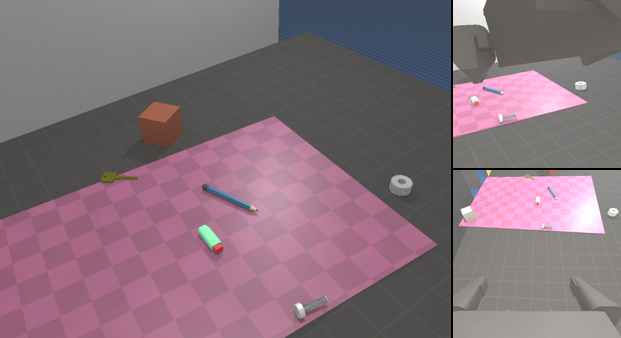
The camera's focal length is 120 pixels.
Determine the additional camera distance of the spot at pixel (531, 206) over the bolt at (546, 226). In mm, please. Estimated 64 millimeters.
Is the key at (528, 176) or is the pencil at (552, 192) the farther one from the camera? It would be the key.
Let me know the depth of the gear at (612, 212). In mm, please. It's about 416 millimeters away.
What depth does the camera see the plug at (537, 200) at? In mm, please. The depth is 459 millimeters.
